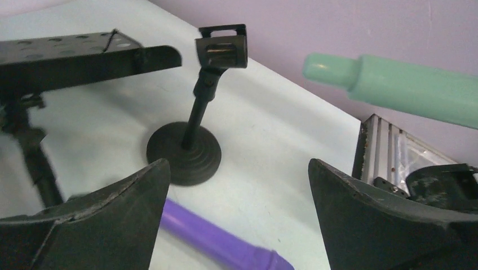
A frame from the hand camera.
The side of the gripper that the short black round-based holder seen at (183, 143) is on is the left.
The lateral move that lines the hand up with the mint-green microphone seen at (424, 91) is 5 inches to the right.
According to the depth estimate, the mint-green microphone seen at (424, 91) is 6 inches from the camera.
